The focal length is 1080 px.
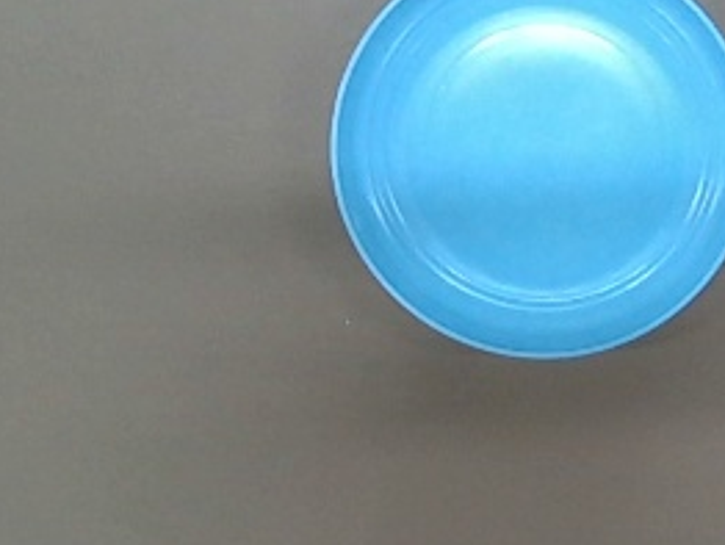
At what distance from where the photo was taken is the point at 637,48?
1.594 feet

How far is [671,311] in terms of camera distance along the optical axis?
49.9cm

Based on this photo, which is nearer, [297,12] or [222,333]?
[297,12]

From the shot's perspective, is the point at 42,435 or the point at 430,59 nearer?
the point at 430,59

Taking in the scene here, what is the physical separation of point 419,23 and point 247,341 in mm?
184

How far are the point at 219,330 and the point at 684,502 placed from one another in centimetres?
25.3

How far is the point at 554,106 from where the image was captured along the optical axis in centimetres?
50.1

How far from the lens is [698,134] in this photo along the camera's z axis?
0.488m

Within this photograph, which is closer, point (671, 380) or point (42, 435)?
point (671, 380)

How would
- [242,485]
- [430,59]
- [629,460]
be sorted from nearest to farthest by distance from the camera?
[430,59] < [629,460] < [242,485]

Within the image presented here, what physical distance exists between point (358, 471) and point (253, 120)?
0.187 meters

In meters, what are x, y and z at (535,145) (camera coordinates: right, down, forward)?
(0.083, -0.061, 0.508)

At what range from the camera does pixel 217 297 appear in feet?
1.839

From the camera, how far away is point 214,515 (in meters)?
0.591

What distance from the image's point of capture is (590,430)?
0.545 metres

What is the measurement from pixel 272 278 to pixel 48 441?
14.7cm

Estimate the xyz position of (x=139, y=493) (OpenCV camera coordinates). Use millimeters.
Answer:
(-111, 113, 595)

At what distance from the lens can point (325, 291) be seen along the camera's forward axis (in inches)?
21.65

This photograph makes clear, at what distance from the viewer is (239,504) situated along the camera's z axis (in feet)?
1.927

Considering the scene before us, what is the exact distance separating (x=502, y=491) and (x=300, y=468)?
104mm

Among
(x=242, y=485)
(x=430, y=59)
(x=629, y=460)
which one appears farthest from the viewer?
(x=242, y=485)

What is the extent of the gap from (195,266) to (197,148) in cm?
6.0

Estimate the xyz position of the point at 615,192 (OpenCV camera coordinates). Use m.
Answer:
(0.122, -0.038, 0.505)
